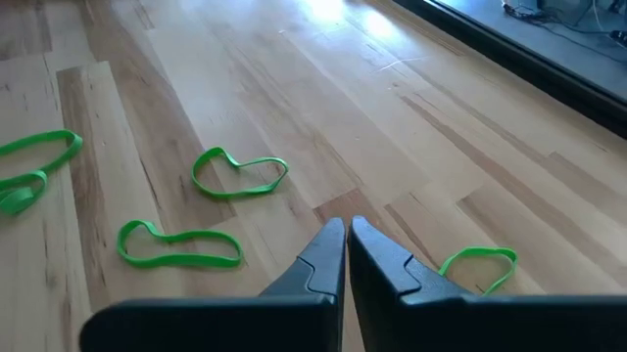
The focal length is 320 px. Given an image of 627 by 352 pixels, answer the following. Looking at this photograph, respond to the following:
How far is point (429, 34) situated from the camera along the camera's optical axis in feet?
1.249

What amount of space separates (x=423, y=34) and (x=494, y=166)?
21.2 centimetres

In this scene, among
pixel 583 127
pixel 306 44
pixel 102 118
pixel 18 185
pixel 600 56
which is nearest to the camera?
pixel 18 185

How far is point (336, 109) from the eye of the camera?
0.280m

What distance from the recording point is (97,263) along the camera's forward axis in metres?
0.179

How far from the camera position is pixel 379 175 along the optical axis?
0.233m

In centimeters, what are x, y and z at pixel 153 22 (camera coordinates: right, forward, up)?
(-19.2, 36.3, 17.8)

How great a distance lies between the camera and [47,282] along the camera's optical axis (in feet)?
0.559

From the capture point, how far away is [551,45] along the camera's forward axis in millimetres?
2239

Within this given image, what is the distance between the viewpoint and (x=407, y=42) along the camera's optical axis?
365 mm

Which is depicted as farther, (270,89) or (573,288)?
(270,89)

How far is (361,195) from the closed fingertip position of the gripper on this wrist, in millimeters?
113

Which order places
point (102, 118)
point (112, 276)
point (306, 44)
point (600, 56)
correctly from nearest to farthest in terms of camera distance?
1. point (112, 276)
2. point (102, 118)
3. point (306, 44)
4. point (600, 56)

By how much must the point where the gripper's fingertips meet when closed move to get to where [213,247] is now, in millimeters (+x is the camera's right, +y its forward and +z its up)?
(-74, 79, -23)

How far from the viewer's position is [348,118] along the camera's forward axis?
0.272 metres

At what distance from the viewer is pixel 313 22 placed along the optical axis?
0.386 meters

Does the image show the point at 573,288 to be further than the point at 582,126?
No

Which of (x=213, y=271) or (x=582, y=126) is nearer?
(x=213, y=271)

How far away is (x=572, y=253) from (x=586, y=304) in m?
0.213

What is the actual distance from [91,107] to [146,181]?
0.105 metres

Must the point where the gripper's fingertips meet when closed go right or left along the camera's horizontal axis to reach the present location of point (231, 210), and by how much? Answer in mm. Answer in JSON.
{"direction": "left", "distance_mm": 68}

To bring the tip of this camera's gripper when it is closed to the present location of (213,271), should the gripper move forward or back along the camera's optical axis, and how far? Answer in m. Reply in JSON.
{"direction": "forward", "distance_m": 0.070}

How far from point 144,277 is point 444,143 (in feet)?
0.758

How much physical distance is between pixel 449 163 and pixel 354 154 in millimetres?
74

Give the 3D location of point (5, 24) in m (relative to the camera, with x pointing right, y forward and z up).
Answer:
(-0.339, 0.341, 0.164)

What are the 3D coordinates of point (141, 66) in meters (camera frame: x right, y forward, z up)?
(-0.174, 0.307, 0.108)

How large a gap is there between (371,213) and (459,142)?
0.109 metres
